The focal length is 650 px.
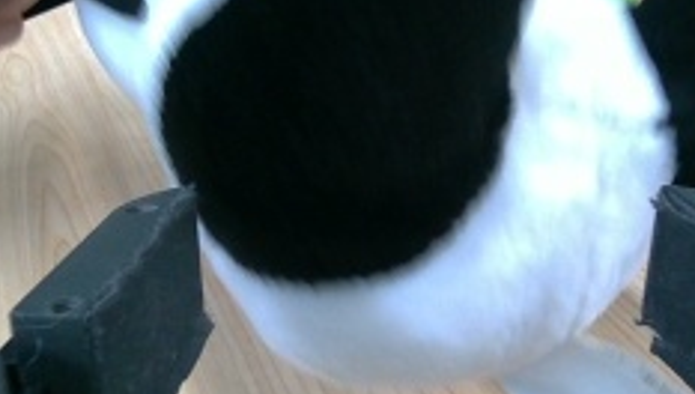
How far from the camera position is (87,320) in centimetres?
6.7

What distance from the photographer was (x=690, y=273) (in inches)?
3.47

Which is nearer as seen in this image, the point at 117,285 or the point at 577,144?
the point at 117,285

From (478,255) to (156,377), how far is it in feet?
0.279

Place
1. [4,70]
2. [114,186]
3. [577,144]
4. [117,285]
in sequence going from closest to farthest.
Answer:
[117,285] < [577,144] < [114,186] < [4,70]

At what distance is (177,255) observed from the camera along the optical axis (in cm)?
9.0

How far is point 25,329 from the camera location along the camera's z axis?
67mm

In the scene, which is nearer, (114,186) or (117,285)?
(117,285)

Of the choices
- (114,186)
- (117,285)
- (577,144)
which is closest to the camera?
(117,285)

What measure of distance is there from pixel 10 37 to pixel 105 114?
0.102 metres

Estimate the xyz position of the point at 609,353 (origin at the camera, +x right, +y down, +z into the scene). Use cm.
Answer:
(9.0, 5.4, 21.9)

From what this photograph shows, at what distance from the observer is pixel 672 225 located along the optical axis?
9.2 cm

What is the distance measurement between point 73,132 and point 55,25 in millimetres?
145

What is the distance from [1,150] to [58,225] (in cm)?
9.0

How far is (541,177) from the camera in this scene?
0.481ft

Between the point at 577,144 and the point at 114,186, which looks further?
the point at 114,186

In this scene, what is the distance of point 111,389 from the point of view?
71 mm

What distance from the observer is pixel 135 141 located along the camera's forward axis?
0.360m

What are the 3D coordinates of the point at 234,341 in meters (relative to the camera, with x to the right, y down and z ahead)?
(-0.044, 0.056, 0.255)

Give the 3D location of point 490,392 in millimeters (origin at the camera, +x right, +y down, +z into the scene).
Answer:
(49, 66, 219)

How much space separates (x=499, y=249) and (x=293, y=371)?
4.73 inches

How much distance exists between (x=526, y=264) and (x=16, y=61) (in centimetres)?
42.2

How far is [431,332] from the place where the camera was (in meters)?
0.152
